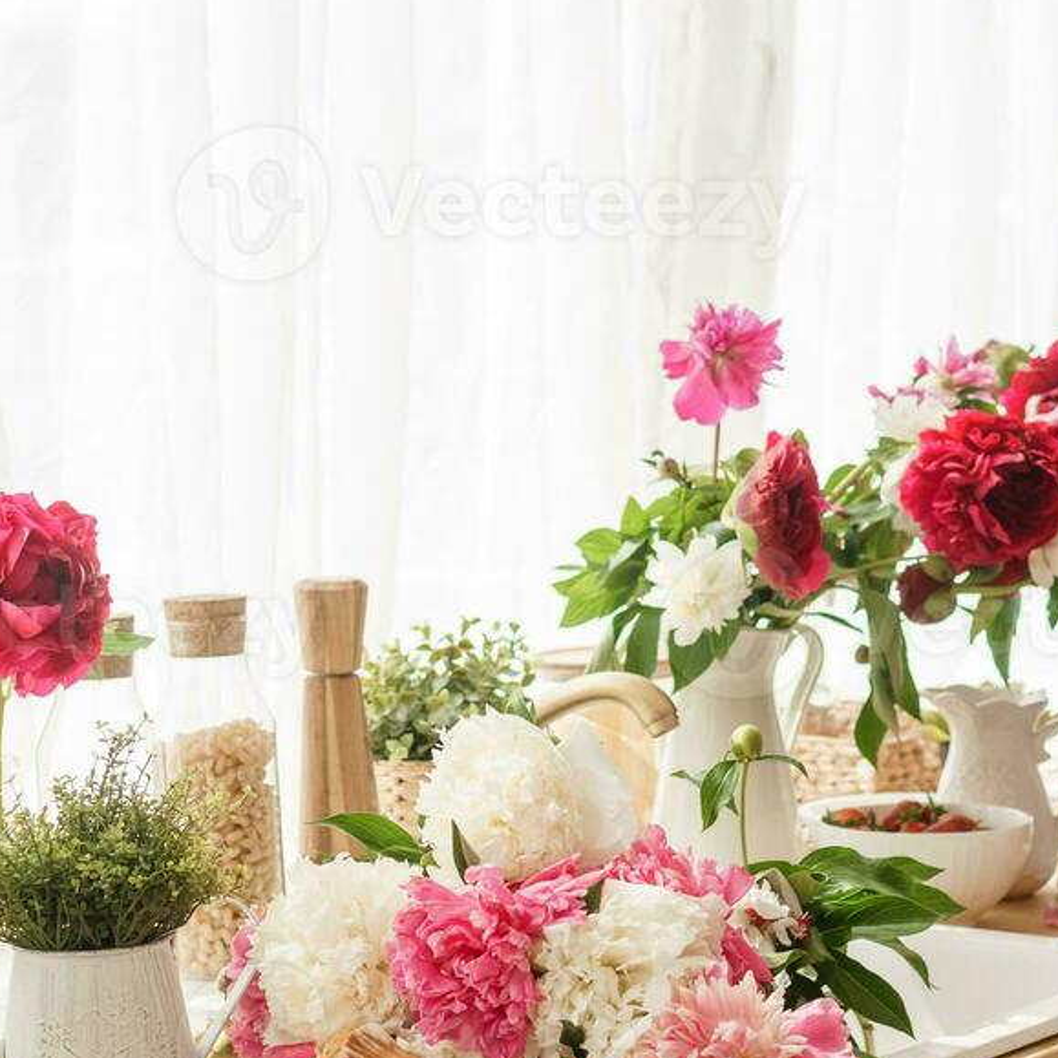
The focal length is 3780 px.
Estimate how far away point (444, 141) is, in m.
3.471
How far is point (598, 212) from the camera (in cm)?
364.1
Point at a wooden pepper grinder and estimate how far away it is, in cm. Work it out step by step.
Location: (333, 709)
Endpoints: (331, 580), (337, 852)
Span in pixels = √((337 − 331)² + (852 − 580)²) = 272 px
Physical span ≈ 20.0 cm
Distance from the camera = focal length × physical span / span in pixels = 3780 × 20.0 / 272 = 277.9 cm
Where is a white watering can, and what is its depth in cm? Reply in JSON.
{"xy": [70, 1031], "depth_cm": 244.8}
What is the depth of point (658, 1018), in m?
2.312
